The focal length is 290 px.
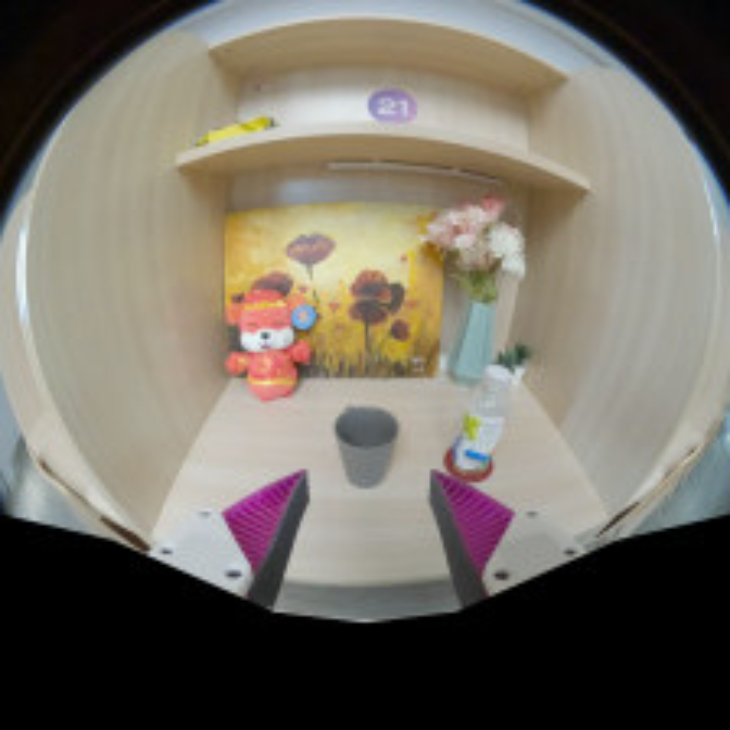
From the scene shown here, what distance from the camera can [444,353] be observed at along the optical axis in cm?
74.1

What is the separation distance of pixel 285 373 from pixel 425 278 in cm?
36.4

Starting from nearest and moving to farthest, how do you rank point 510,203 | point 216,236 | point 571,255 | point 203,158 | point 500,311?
point 203,158 → point 571,255 → point 216,236 → point 510,203 → point 500,311

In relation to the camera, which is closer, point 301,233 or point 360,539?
point 360,539

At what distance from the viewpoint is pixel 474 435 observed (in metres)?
0.38

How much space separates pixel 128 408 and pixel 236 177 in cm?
56.7

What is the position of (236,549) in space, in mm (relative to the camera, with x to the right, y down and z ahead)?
(-44, 63, 73)

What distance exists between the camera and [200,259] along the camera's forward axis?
1.553 ft

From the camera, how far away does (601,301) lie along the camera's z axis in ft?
1.19

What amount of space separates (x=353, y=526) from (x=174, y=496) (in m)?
0.30

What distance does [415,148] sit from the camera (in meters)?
0.38

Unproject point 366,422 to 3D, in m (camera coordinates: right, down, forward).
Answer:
(0.001, 0.087, 0.422)

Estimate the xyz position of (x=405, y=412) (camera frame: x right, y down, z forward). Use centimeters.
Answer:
(8.1, 9.8, 57.1)

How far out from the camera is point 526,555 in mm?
65

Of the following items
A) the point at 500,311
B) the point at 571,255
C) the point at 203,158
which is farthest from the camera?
the point at 500,311

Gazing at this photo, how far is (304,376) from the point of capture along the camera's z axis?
0.66m

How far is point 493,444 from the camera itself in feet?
1.25

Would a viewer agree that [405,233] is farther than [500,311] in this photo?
No

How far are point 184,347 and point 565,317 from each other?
2.475 feet

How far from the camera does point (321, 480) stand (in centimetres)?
41.7

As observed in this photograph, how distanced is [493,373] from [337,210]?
1.522 ft

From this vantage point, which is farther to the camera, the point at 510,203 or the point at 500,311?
the point at 500,311

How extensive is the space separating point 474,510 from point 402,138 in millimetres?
457
